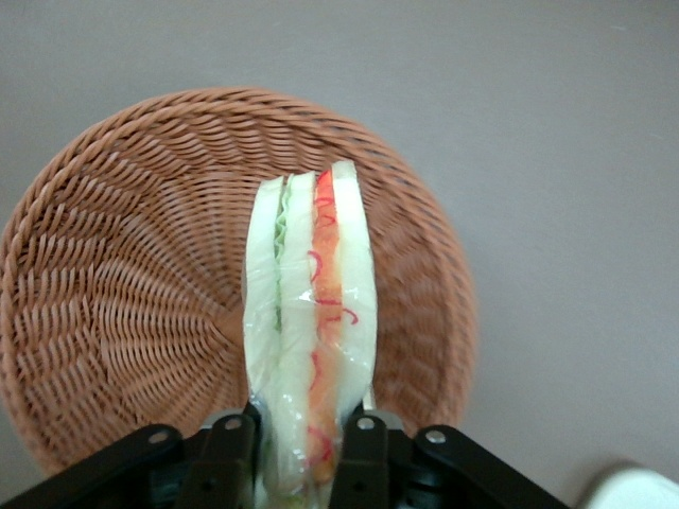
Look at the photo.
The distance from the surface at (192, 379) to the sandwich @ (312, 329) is 19.4 cm.
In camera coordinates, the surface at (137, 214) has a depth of 28.2 cm.
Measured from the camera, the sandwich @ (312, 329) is 13.4 cm away.
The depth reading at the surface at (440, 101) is 28.7 cm.
